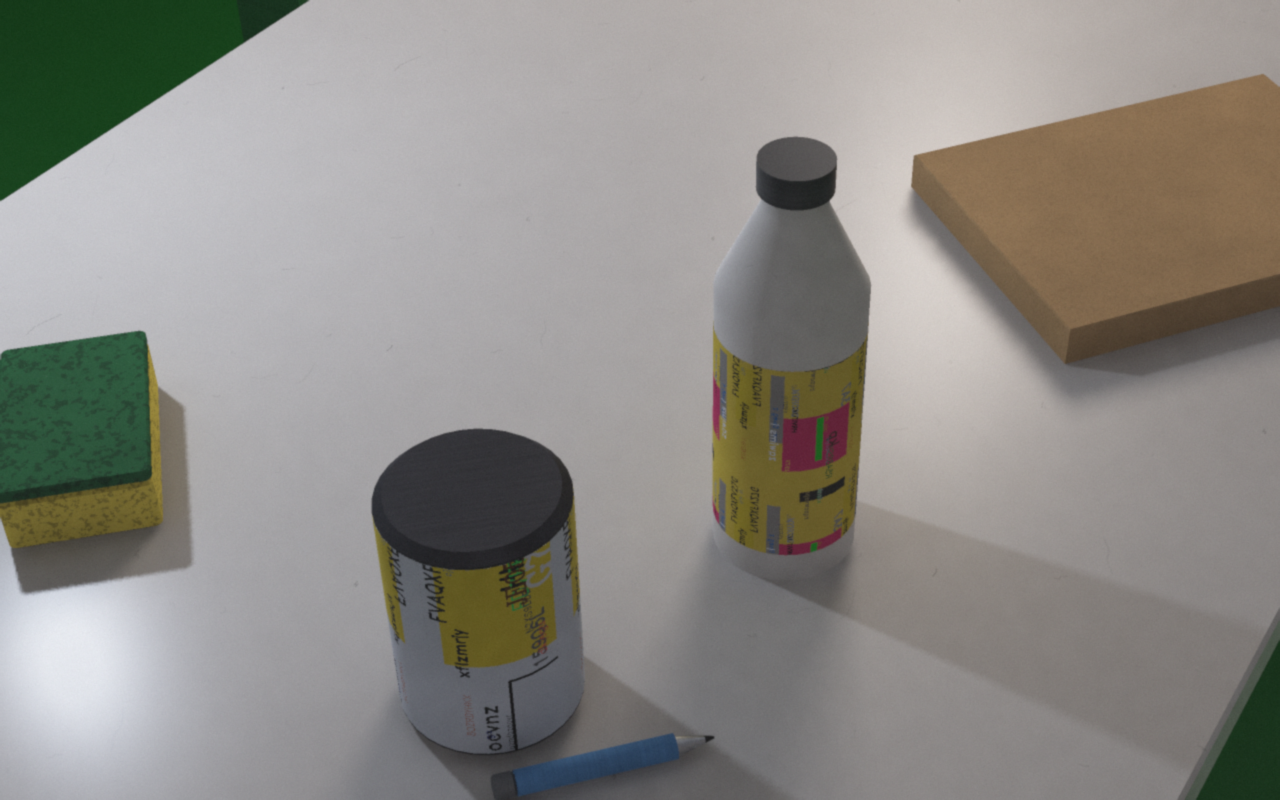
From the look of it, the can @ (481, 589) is 687 millimetres from the camera.
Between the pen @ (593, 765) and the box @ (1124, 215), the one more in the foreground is the pen.
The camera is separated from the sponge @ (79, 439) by 847 millimetres.
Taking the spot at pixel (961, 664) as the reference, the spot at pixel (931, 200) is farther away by 239 millimetres.
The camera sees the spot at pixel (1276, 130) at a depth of 1037 millimetres.
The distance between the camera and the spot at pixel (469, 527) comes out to 689 millimetres.
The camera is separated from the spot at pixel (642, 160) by 1067 millimetres.
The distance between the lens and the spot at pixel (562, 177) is 1056 millimetres.
